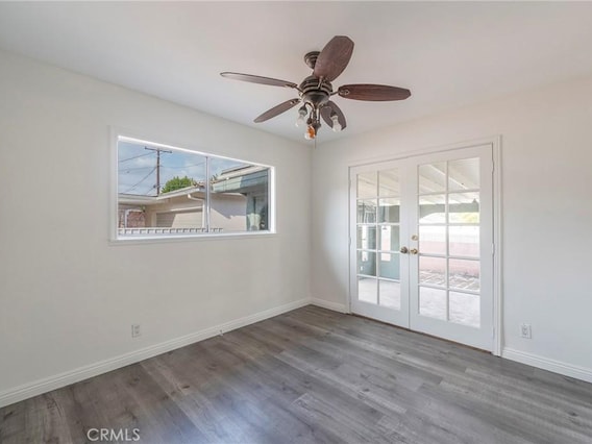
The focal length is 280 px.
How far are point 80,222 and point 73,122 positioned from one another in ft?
2.70

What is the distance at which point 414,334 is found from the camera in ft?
10.4

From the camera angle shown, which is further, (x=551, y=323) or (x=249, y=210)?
(x=249, y=210)

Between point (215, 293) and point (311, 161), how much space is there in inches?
96.0

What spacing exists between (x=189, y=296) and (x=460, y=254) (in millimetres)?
2934

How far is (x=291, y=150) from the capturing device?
4115 mm

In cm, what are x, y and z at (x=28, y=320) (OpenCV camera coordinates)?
(-199, 74, 215)

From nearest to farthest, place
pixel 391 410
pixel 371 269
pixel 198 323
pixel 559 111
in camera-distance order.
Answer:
pixel 391 410
pixel 559 111
pixel 198 323
pixel 371 269

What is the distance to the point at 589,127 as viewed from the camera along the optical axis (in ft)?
7.15

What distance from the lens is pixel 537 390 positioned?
6.87 feet

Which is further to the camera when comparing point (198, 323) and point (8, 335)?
point (198, 323)

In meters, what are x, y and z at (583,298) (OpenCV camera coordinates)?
(2.39, 0.64, 2.21)

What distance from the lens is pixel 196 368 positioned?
2.54 metres

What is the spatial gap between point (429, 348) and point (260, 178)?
2.94m

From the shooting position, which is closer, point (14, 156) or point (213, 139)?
point (14, 156)

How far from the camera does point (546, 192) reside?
2.37 m

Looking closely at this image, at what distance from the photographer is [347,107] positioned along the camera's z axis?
2.93m

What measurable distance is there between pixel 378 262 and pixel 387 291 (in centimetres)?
38

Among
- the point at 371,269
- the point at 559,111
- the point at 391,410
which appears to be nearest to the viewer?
the point at 391,410

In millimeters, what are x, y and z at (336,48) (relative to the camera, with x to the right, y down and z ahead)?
(212, -906, 1441)

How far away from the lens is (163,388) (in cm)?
225

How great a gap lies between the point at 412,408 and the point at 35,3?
3.46 meters

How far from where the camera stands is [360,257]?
3.81m
